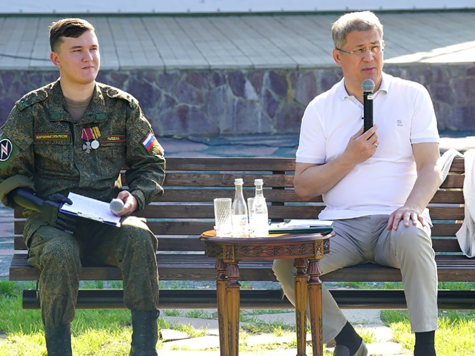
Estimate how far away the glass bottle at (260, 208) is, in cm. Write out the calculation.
Edges: (257, 179), (260, 237)
True size ≈ 24.2 cm
Size in pixels = √((260 − 257)² + (237 − 179)²) = 58 px
Focal length ≈ 2110 px
Depth = focal length × true size ÷ size in pixels = 2110 × 24.2 ÷ 58 = 880.4 cm
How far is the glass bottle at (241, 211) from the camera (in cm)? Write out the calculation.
Edges: (239, 178), (240, 237)
True size ≈ 24.4 cm
Size in pixels = √((240 − 239)² + (237 − 178)²) = 59 px
Depth = focal length × true size ÷ size in pixels = 2110 × 24.4 ÷ 59 = 872.6 cm
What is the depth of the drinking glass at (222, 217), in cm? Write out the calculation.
Edges: (222, 198), (222, 237)
True size ≈ 16.3 cm
Size in pixels = 237 − 198 = 39 px
Depth = focal length × true size ÷ size in pixels = 2110 × 16.3 ÷ 39 = 881.9 cm
